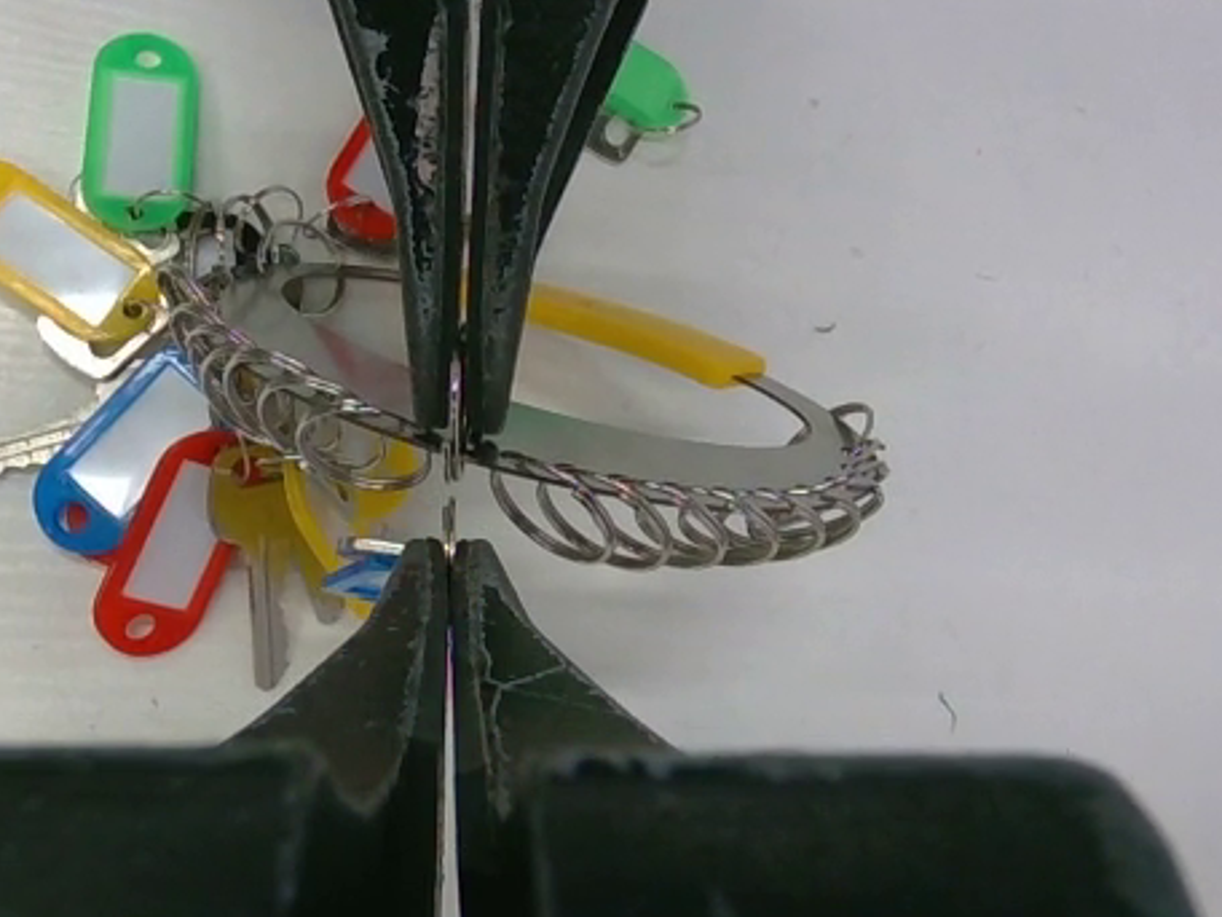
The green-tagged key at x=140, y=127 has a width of 22mm.
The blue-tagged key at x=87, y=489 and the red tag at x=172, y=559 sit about 22mm from each other.
